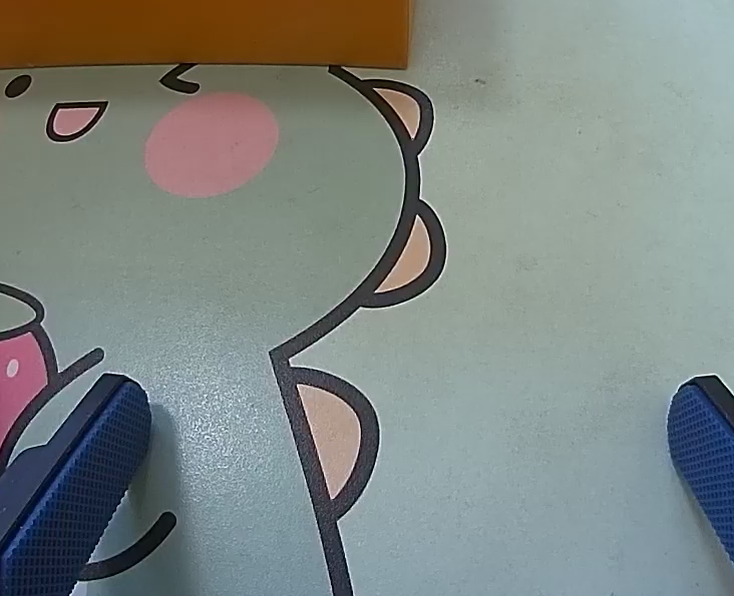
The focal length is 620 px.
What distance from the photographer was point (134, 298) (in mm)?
133

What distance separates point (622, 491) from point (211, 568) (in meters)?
0.077

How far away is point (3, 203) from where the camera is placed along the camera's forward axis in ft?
0.482

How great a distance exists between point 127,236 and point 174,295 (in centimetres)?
2.2

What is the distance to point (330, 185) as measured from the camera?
14.4 centimetres

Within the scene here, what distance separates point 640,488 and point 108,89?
17.0 centimetres

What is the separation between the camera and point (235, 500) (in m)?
0.112

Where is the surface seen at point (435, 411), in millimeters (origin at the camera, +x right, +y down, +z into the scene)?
(13, 22, 118)

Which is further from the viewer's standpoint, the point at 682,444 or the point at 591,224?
the point at 591,224

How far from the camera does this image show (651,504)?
0.106 m

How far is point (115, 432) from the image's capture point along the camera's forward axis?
0.103 m

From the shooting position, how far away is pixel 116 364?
0.411ft

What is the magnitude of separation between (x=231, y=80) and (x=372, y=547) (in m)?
0.124

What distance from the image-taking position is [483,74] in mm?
159

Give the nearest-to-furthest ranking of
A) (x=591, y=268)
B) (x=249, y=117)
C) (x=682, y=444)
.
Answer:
(x=682, y=444)
(x=591, y=268)
(x=249, y=117)

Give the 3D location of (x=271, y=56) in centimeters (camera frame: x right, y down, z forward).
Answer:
(-2.7, -6.5, 15.9)

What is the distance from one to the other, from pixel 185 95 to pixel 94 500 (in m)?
0.112

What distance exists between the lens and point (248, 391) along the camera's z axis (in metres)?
0.122

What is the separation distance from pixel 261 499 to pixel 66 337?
58 millimetres

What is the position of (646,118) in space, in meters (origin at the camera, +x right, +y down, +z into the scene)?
(0.074, -0.046, 0.149)

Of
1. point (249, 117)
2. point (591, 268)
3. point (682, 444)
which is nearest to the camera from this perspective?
point (682, 444)

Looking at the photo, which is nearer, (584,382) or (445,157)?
(584,382)

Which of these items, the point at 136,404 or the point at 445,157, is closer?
the point at 136,404
